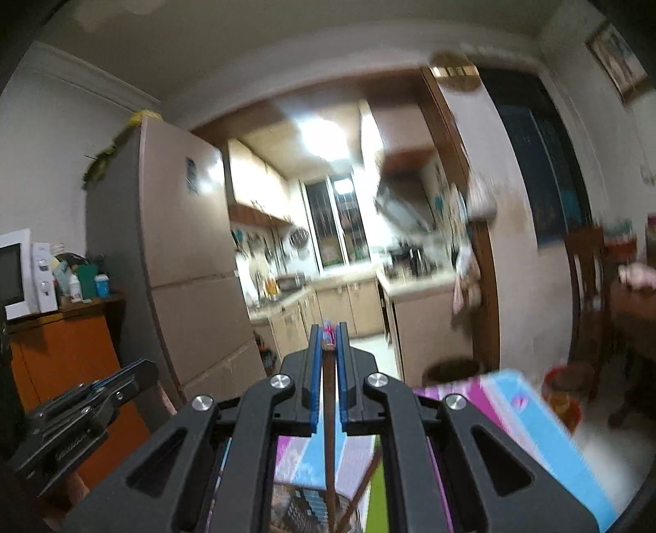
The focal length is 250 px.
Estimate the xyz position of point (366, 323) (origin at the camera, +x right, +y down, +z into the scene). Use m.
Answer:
(0.447, 0.641, 3.025)

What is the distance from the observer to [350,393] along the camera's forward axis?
77 millimetres

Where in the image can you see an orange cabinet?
[61, 361]

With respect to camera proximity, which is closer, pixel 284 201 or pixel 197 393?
pixel 197 393

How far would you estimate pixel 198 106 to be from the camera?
1311mm

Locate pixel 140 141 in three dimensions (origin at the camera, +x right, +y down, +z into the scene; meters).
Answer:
(-0.730, -0.503, 0.667)

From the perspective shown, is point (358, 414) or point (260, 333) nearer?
point (358, 414)

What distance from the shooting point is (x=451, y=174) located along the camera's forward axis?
1.300 meters

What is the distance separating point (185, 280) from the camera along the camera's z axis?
0.846 metres

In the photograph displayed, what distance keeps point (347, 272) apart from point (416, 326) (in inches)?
75.70

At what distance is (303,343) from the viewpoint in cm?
219.3

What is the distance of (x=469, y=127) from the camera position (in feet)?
3.604

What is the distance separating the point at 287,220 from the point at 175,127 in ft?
7.360

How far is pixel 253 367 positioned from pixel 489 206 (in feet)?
4.787

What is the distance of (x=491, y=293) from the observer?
3.829ft

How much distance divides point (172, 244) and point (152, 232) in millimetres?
106

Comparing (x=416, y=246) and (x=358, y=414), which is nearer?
(x=358, y=414)

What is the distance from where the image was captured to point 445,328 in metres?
1.484
